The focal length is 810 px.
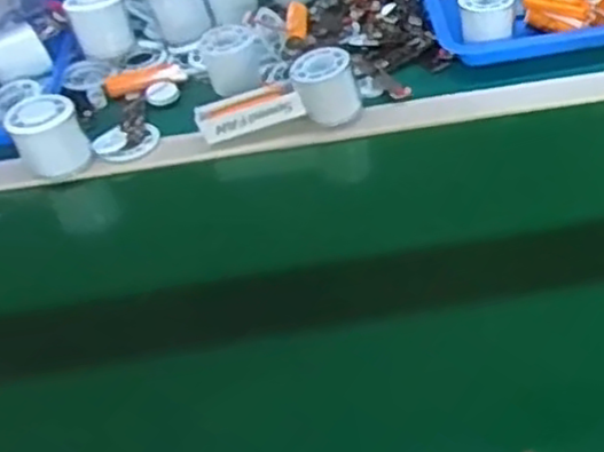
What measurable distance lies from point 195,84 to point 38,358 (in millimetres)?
344

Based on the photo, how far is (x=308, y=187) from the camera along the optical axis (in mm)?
832

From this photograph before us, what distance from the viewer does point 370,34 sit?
34.69 inches

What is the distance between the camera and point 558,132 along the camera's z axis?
105.9 centimetres

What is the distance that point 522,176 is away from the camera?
1.075 metres

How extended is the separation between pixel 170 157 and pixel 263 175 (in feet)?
0.281

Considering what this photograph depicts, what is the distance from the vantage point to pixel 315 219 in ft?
2.851

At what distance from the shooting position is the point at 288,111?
0.785 m

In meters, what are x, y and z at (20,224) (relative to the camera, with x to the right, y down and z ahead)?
(-0.251, 0.001, 0.840)

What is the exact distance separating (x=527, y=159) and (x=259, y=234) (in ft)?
1.369

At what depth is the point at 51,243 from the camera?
2.797ft

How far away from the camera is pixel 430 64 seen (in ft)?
2.725

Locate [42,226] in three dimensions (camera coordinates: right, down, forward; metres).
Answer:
(-0.232, 0.002, 0.840)

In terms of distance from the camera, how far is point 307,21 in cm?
91.6

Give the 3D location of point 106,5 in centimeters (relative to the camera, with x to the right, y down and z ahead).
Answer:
(-18.9, -22.7, 91.4)
